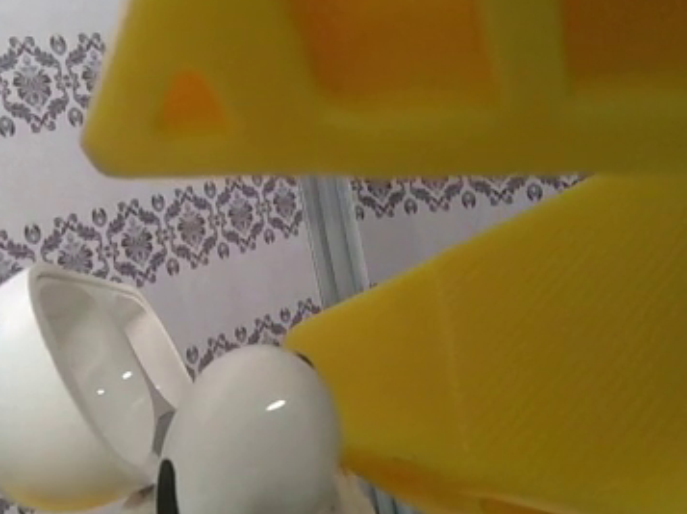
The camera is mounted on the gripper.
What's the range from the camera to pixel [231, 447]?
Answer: Its depth is about 6 centimetres.
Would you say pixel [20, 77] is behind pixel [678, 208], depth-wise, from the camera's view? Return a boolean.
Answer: true
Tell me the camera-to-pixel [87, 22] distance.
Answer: I'd estimate 58 centimetres.
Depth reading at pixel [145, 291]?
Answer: 61 centimetres from the camera.
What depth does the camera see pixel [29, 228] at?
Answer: About 53 centimetres from the camera.
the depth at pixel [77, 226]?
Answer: It's about 56 centimetres away.
